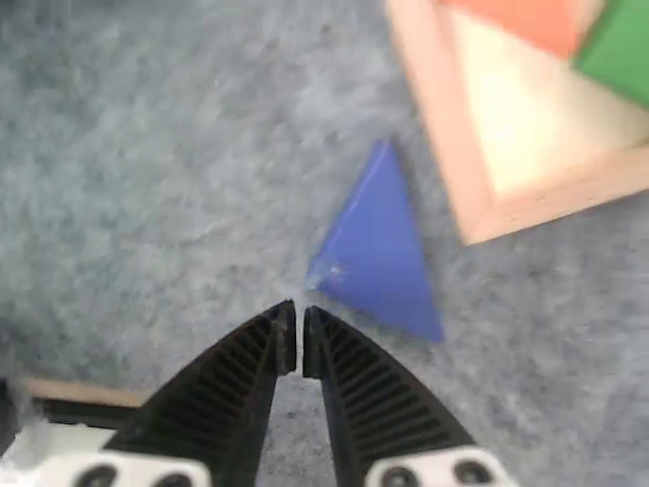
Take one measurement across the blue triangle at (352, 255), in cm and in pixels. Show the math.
Physical span ≈ 3.3 cm
Edge pixels: (310, 266), (418, 239)
Span in the image = √((418 − 310)² + (266 − 239)²) = 111 px
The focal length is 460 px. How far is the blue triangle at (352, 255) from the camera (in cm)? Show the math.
Depth = focal length × physical span / span in the image = 460 × 3.3 / 111 = 13.7 cm
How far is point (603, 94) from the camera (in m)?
0.12
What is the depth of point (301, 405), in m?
0.17
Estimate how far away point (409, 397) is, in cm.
9.1
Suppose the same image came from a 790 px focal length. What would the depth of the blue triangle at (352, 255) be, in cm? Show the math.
Depth = focal length × physical span / span in the image = 790 × 3.3 / 111 = 23.5 cm
